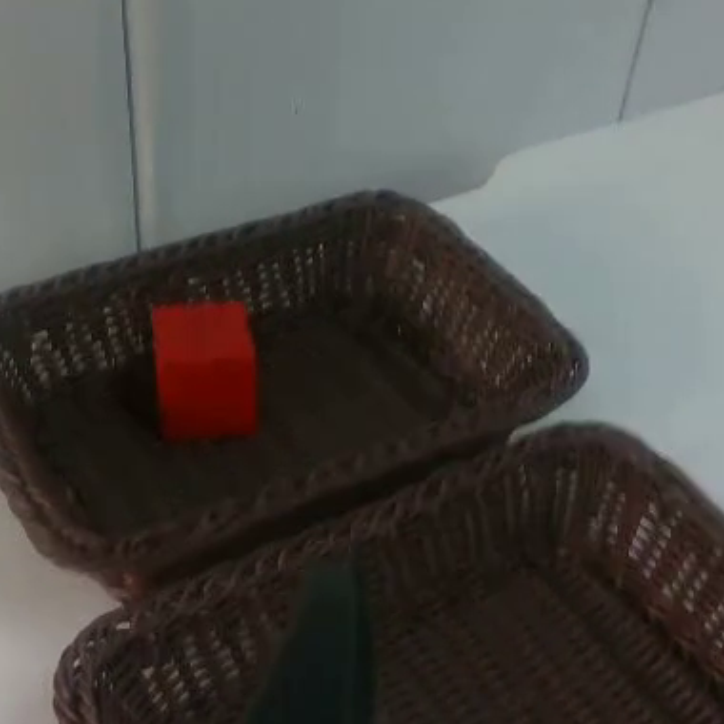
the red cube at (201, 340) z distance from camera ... 59 cm
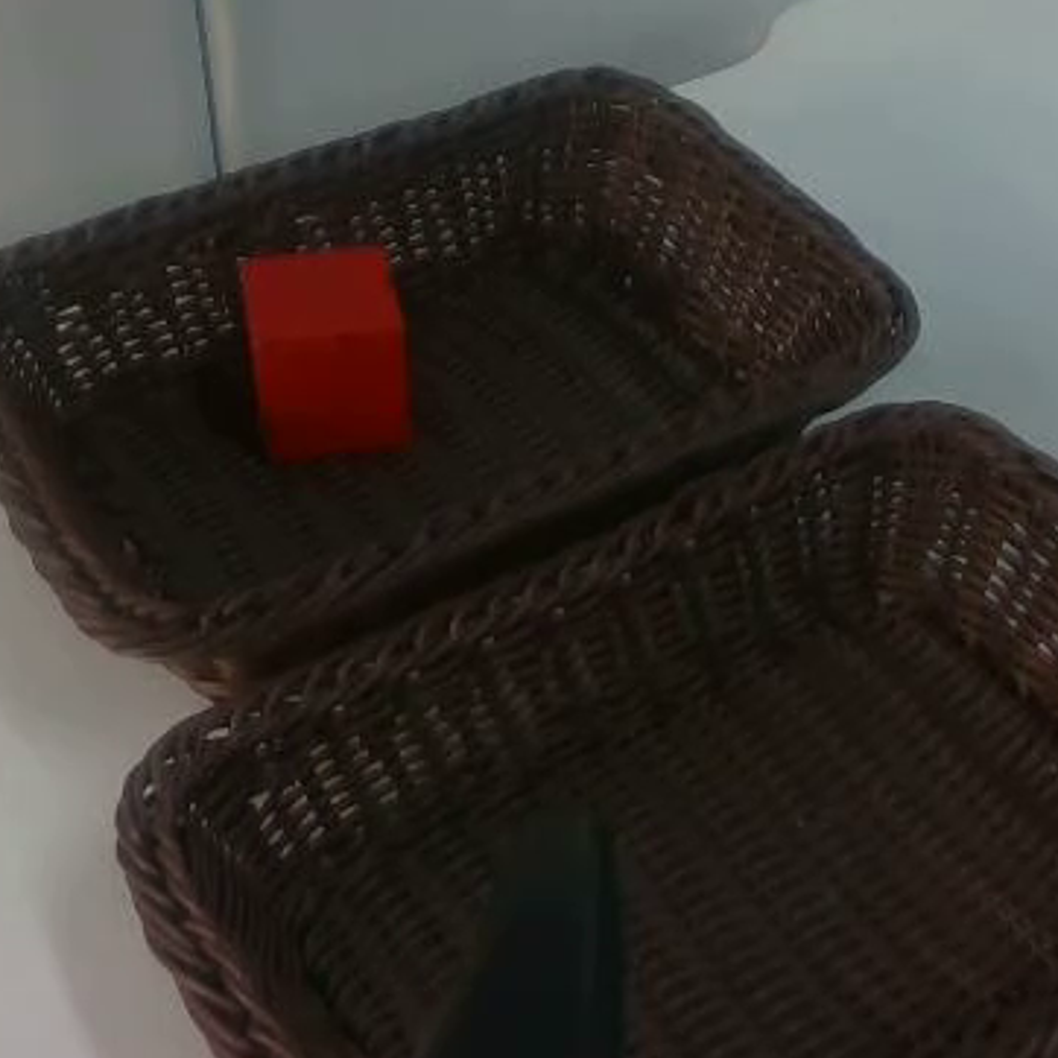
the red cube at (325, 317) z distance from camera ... 58 cm
